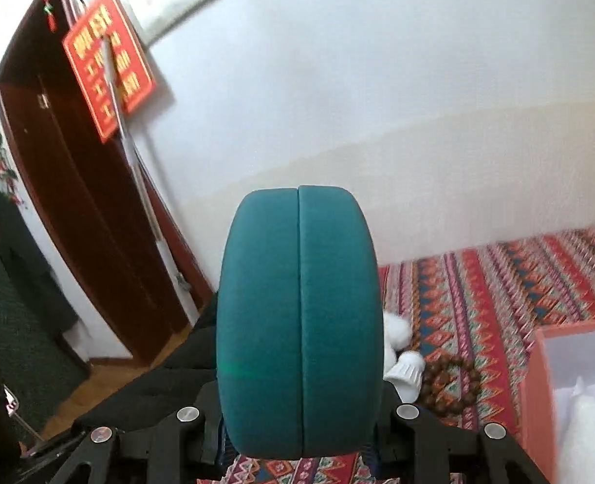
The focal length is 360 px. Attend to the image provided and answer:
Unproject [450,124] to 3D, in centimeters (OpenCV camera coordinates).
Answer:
(29.7, -24.2, 63.6)

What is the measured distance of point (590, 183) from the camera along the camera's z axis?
0.574 metres

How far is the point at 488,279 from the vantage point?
0.612m

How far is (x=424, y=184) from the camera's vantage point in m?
0.705

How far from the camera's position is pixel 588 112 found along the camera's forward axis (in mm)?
517

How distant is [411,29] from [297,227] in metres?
0.691

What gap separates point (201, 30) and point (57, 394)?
235.5 cm

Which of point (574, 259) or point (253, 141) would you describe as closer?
point (574, 259)

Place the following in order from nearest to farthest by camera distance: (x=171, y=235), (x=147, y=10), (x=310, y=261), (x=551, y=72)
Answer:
(x=310, y=261)
(x=551, y=72)
(x=147, y=10)
(x=171, y=235)

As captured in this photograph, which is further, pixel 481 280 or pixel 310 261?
pixel 481 280

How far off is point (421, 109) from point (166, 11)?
62.3 cm

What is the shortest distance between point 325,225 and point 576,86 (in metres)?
0.782

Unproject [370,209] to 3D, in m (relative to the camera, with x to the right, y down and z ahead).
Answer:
(0.158, -0.072, 0.763)

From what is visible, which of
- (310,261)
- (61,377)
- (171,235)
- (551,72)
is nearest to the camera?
(310,261)

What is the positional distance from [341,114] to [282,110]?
0.124 m

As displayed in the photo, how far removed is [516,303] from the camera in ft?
1.697

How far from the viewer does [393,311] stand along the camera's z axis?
2.115ft

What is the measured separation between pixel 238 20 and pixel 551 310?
2.679 feet

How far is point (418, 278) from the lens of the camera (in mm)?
709

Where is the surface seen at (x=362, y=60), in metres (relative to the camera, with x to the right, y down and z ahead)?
(0.122, -0.364, 0.631)

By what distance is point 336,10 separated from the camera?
23.52 inches

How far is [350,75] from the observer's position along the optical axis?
2.137 feet
